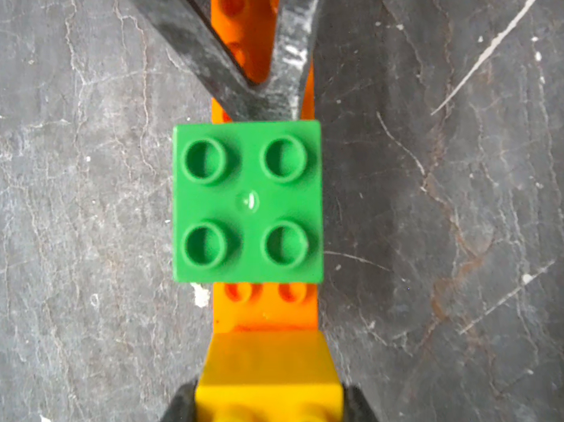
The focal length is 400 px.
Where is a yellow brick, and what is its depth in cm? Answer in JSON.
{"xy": [267, 394], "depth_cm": 8.1}
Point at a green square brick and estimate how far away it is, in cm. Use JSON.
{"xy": [247, 168], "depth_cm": 8.4}
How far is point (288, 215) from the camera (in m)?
0.08
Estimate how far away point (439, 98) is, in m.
0.17
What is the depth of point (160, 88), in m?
0.18
